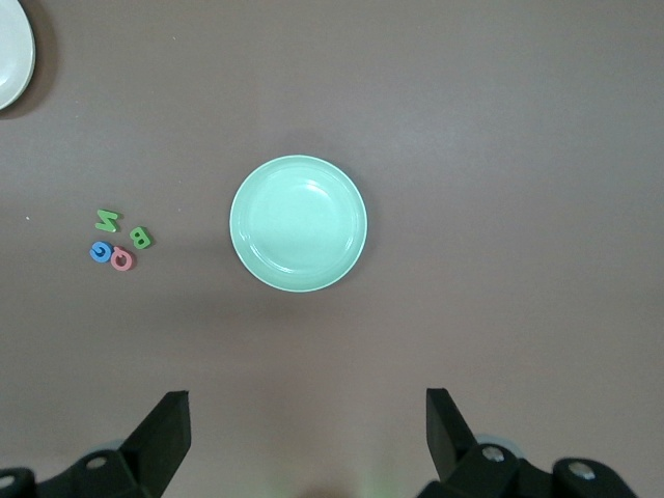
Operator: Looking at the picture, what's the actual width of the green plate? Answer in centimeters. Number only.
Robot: 19.9
